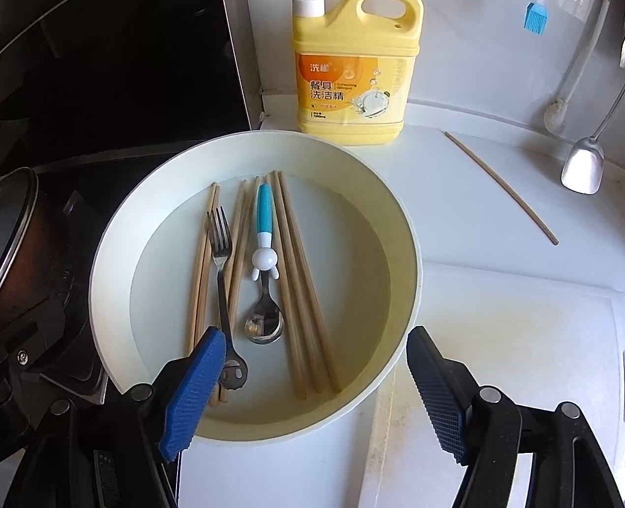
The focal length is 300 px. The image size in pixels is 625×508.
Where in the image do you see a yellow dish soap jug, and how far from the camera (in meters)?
(354, 69), 0.281 meters

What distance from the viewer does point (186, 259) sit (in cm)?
29.3

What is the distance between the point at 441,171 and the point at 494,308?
196mm

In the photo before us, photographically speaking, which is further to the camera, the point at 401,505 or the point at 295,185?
the point at 295,185

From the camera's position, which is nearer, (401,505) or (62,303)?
(401,505)

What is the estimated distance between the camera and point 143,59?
27.4cm

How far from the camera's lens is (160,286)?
279mm

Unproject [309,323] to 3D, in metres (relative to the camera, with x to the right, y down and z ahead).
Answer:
(-0.003, 0.060, 0.257)

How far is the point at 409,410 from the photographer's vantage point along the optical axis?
0.229 meters

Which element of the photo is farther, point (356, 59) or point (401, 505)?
point (356, 59)

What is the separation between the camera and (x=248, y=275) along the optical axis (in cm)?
28.2

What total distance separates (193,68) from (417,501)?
512 millimetres

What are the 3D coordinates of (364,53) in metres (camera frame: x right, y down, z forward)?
(0.053, -0.210, 0.263)

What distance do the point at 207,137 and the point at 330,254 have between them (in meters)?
0.262

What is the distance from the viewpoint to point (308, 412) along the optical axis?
222mm

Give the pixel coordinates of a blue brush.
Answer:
[535,16]

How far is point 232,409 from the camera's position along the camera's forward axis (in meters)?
0.223

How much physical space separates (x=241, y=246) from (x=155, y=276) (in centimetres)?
9.9

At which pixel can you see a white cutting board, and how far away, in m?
(511, 359), 0.241 m

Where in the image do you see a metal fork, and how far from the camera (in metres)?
(221,260), 0.286 metres

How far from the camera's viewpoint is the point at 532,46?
0.257m

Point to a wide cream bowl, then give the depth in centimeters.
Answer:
(407, 240), 23.9 centimeters
